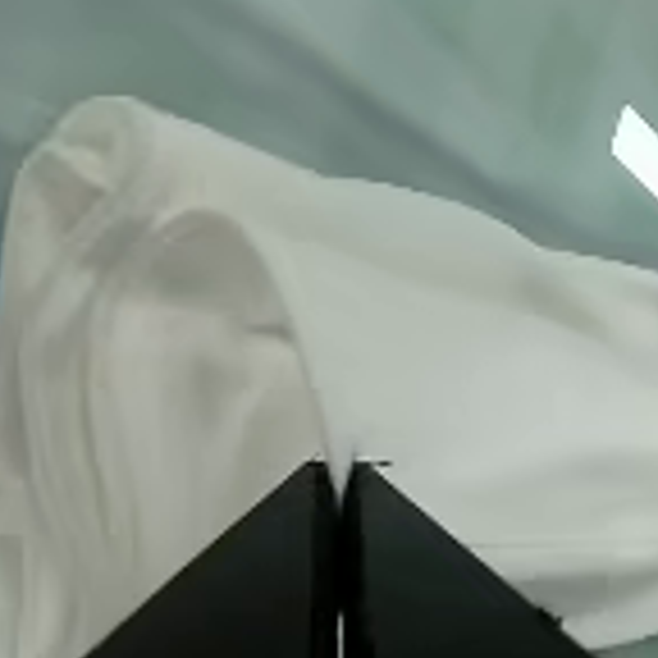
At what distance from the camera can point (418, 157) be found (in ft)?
0.956

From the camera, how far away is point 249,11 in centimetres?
23.7

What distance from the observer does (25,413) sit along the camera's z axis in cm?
20.4

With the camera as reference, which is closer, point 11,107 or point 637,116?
point 11,107

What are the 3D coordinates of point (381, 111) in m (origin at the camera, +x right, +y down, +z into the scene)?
(0.013, -0.055, 0.277)

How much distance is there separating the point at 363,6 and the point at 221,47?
0.157ft

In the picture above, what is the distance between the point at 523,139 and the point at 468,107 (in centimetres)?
3.3

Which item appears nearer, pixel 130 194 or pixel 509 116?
pixel 130 194

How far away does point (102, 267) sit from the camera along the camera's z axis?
0.692ft

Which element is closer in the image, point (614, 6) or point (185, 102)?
point (185, 102)

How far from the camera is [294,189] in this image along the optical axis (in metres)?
0.253

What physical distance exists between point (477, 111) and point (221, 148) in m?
0.102

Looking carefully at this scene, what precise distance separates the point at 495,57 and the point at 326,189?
0.081 m

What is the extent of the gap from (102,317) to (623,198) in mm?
235

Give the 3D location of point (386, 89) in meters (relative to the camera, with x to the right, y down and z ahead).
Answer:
(0.014, -0.060, 0.276)

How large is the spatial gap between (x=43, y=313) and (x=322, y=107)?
89 mm

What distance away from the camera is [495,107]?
31.5cm

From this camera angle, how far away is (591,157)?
36.5 centimetres

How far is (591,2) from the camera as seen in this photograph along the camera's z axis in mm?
348

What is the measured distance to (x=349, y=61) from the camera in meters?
0.264

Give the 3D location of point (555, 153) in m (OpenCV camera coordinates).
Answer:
(0.072, -0.056, 0.346)
